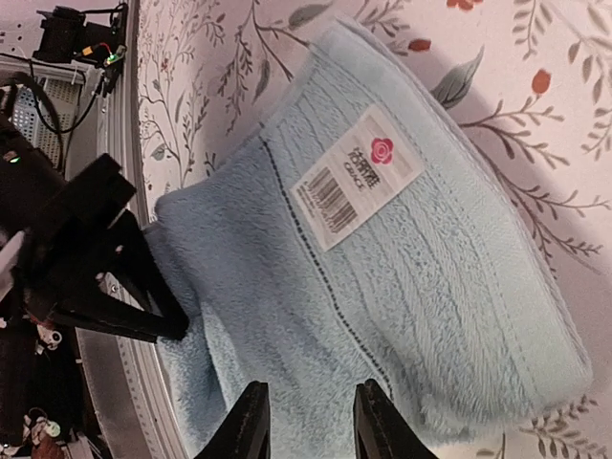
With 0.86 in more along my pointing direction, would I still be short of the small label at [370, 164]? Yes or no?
yes
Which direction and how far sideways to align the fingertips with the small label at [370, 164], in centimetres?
2.2 cm right
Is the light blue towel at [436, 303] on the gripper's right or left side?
right
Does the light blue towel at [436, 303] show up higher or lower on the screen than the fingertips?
higher
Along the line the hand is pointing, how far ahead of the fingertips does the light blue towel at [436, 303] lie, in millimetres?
17 mm
